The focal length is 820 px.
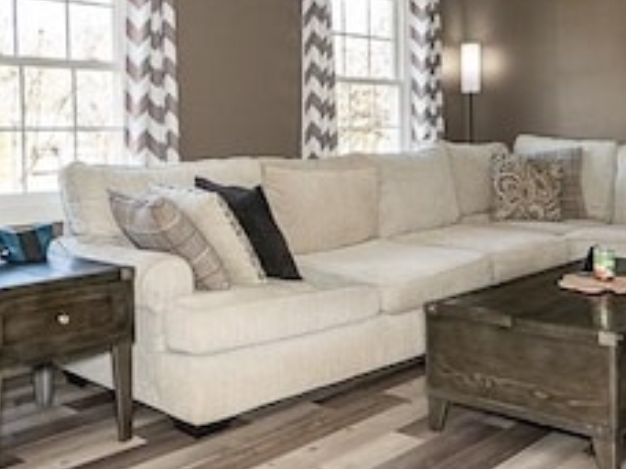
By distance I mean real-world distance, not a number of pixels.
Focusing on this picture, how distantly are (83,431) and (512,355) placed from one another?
1.57m

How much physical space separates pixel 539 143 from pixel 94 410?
3285mm

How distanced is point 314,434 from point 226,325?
0.51 metres

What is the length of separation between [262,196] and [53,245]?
2.78ft

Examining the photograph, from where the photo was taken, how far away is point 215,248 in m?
3.12

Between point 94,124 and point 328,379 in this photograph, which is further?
point 94,124

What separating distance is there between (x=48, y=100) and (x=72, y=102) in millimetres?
120

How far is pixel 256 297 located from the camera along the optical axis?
307 centimetres

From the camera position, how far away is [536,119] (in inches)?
225

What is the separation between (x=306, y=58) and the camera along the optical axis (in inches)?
188

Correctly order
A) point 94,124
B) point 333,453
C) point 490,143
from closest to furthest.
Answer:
1. point 333,453
2. point 94,124
3. point 490,143

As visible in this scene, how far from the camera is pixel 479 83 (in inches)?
231

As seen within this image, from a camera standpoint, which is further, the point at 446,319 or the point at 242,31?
the point at 242,31

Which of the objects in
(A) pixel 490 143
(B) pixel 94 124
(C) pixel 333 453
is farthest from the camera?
(A) pixel 490 143

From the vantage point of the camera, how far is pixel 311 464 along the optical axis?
276cm

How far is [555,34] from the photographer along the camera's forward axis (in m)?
5.50

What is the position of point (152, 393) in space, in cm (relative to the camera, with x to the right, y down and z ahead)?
(-58, 57, 311)

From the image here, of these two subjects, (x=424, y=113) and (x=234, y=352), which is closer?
(x=234, y=352)

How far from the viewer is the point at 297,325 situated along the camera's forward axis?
314cm

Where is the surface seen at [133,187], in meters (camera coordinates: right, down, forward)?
(-0.73, -0.21, 3.43)

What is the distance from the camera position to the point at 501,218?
4931 millimetres

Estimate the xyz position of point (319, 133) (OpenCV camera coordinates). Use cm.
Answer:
(5, -62, 488)

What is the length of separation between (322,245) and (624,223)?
1.97 m
